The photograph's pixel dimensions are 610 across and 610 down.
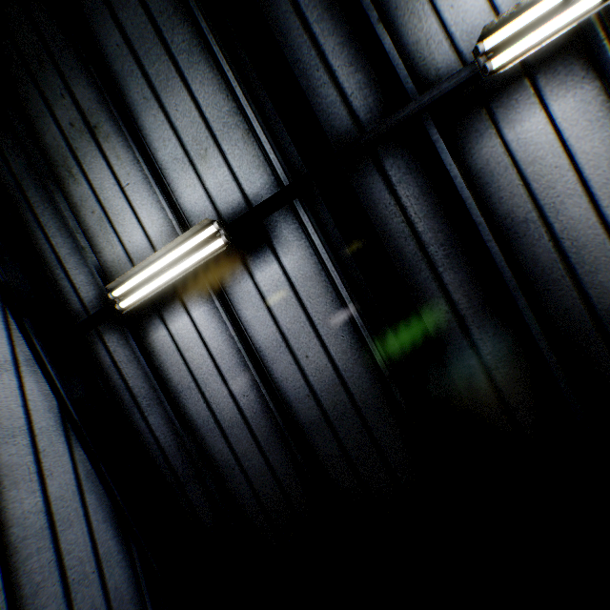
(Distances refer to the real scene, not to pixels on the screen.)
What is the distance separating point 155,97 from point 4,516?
4850 millimetres

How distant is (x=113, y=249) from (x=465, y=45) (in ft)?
15.2

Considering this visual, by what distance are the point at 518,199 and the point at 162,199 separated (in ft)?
12.8

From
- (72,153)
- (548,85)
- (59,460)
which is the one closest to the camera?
(548,85)

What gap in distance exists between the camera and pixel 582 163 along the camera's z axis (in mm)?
2793

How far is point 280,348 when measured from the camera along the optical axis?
3.76m

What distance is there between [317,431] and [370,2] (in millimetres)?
4583

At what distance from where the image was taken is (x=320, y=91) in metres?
3.24

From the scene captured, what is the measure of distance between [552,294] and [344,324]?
207cm

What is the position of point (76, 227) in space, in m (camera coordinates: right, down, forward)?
(-3.13, -1.06, 4.18)

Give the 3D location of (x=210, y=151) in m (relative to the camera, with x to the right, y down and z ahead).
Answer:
(-1.13, -1.83, 3.63)

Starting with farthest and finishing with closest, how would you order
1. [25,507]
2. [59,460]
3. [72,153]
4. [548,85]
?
[72,153] > [59,460] > [25,507] > [548,85]

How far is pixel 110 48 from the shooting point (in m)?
3.75

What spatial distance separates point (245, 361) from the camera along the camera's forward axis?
390 cm

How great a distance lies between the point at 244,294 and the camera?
3.78m

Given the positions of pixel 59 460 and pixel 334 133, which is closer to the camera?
pixel 334 133

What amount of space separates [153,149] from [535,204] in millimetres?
4293

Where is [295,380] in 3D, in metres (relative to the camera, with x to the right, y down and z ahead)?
(-0.11, 0.94, 3.77)

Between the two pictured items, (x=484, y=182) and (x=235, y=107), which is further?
(x=235, y=107)

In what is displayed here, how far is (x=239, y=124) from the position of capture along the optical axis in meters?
3.50

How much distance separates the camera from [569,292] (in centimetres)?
296

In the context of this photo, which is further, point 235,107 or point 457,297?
point 235,107

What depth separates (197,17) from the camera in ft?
11.3
